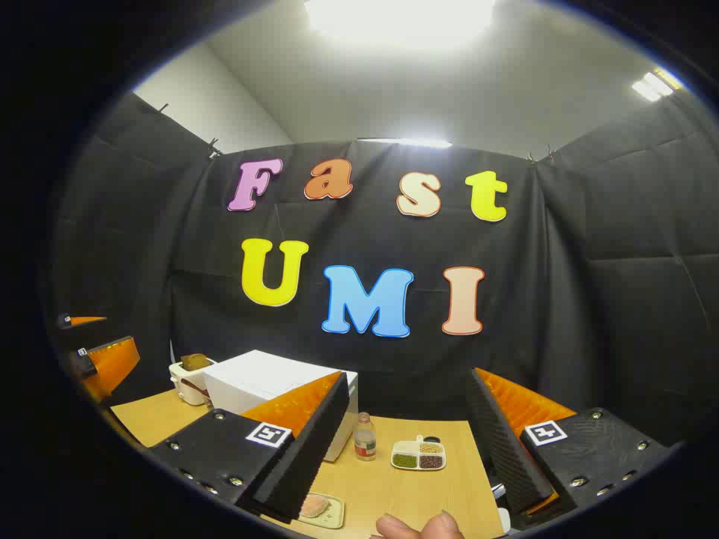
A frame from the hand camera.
The distance separating the microwave seen at (x=264, y=378) and the small bottle seen at (x=365, y=438) is roughly thirty-one centimetres.
The small bottle seen at (x=365, y=438) appears at a camera distance of forty-six centimetres.
The camera sees the microwave seen at (x=264, y=378) at a depth of fifty-five centimetres.
From where the picture was taken, the spot at (x=605, y=302) is about forty-one centimetres away.
For the spot at (x=267, y=320) versus the spot at (x=471, y=355), closer to the camera is the spot at (x=471, y=355).
Ranking the spot at (x=356, y=268) and the spot at (x=272, y=357) by depth, the farther comes out as the spot at (x=356, y=268).
The spot at (x=331, y=174) lies at roughly ninety-nine centimetres from the camera.
